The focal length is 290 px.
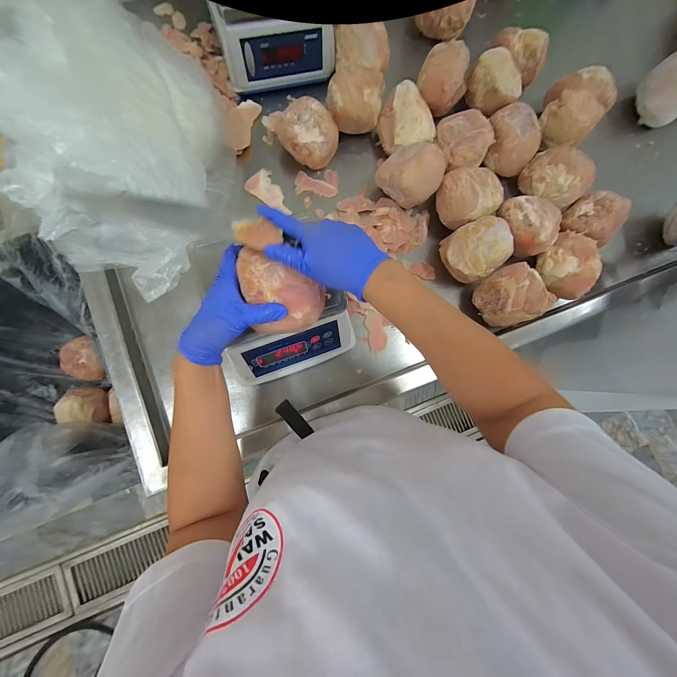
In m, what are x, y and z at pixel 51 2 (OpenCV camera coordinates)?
(-0.391, -0.458, 0.393)

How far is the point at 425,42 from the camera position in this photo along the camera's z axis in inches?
28.81

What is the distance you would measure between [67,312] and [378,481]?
79.3cm

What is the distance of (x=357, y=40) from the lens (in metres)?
0.601

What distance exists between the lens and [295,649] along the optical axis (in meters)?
0.157

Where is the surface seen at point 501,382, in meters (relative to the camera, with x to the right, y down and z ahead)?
(0.166, 0.045, 0.294)

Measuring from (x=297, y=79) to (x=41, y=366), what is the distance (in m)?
0.926

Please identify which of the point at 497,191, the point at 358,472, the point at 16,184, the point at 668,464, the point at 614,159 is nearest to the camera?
the point at 358,472

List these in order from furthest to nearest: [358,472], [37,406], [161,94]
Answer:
[37,406] → [161,94] → [358,472]

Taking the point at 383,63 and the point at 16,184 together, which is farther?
the point at 383,63

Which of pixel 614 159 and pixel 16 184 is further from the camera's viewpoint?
pixel 614 159

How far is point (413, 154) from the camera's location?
555mm

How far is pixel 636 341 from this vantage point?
0.734 m

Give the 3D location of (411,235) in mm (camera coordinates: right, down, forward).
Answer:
(162, -230, 641)

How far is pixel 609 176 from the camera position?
81.0cm

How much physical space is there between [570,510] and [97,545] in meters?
1.682

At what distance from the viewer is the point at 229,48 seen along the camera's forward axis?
0.566m

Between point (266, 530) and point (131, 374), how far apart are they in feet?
1.380

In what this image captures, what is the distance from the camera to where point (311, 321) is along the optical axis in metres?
0.391

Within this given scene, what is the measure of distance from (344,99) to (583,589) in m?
0.746

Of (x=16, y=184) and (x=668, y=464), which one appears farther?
(x=668, y=464)

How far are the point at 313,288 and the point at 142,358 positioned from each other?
0.389 metres

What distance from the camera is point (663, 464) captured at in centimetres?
138.5
